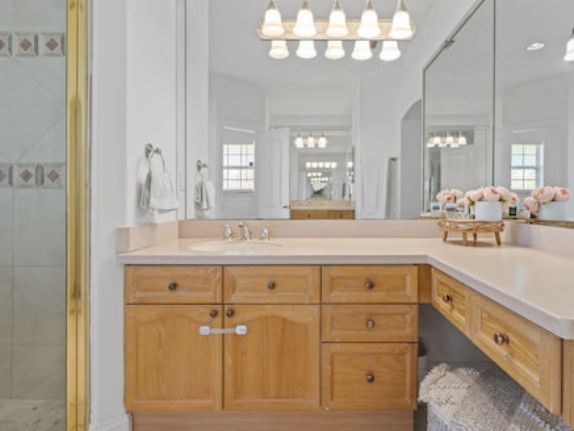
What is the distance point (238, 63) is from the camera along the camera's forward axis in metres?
2.36

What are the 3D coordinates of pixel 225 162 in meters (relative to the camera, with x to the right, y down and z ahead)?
(-0.35, -0.31, 2.39)

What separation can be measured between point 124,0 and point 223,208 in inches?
44.5

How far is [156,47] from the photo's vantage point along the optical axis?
2.07 meters

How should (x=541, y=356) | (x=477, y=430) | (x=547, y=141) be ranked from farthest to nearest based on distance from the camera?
(x=547, y=141) → (x=477, y=430) → (x=541, y=356)

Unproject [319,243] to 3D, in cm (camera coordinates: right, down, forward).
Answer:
(17, 14, 207)

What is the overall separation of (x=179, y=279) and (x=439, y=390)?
1.11m

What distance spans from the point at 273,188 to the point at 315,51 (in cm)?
83

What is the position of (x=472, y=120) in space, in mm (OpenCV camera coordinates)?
(1048, -538, 2194)

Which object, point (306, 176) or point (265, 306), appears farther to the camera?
point (306, 176)

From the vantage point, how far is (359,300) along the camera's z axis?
5.61 ft

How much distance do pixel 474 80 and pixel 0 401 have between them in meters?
2.87

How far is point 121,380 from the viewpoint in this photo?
5.91 ft

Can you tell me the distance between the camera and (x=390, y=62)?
7.43ft

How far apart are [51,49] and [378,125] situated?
164 cm

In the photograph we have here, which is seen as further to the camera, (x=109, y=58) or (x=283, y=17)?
(x=283, y=17)

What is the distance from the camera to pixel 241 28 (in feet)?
7.66

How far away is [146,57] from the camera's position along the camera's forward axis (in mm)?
1954

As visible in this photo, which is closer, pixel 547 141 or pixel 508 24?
pixel 547 141

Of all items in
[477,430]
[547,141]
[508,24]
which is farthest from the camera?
[508,24]

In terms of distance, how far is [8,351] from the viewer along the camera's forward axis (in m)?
2.10

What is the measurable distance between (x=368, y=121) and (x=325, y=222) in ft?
2.08

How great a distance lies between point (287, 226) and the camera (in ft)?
7.62
